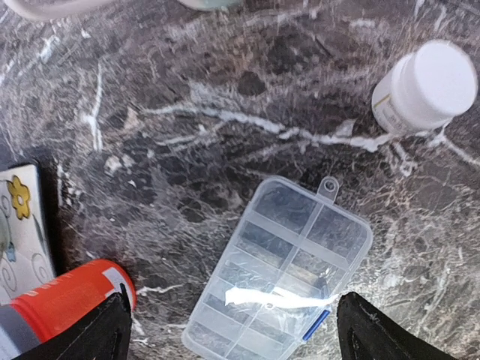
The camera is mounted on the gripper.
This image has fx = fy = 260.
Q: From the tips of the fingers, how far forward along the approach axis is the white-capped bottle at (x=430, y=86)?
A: Approx. 13 millimeters.
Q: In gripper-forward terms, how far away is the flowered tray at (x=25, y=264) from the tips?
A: 87 millimeters in the pointing direction.
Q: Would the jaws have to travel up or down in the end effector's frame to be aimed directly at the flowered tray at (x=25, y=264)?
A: In the tool frame, pointing straight at the flowered tray at (x=25, y=264) requires the gripper to move down.
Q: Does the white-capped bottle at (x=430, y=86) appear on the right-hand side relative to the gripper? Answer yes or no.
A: Yes.
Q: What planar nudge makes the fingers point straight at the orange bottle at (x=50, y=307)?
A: That's 103 millimeters to the left and 24 millimeters down.
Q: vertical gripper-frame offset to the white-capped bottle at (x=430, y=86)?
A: You need 88 millimeters up.
